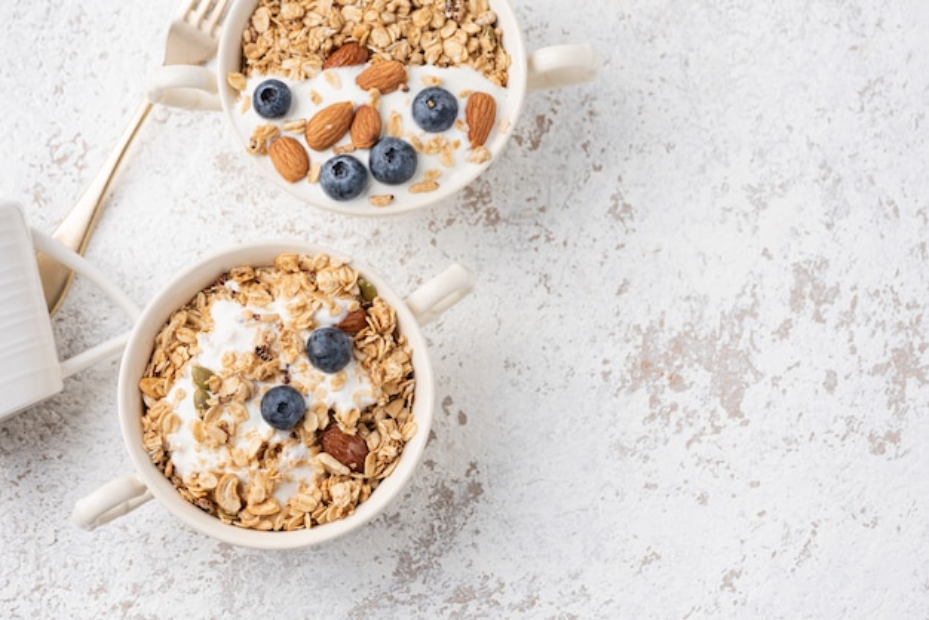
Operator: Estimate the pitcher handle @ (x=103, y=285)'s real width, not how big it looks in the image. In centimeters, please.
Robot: Around 3.5 cm
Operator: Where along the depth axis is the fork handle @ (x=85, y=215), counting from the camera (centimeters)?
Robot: Around 68.2 cm
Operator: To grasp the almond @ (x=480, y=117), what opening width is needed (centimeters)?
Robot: Around 1.2 cm
